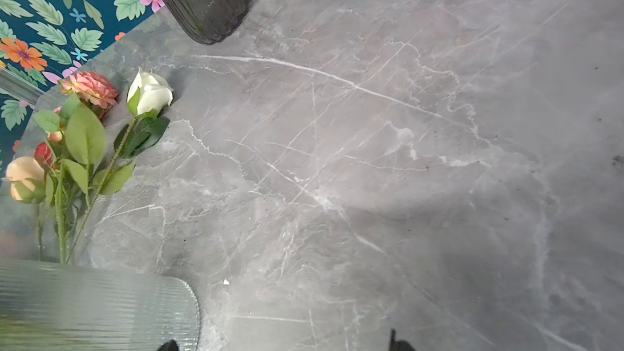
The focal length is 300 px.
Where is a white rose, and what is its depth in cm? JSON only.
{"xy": [156, 93], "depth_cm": 37.4}
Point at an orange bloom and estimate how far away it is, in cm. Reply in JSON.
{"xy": [26, 54], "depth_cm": 68.8}
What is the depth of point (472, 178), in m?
0.18
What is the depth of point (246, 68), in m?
0.34
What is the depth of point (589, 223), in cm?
14.9
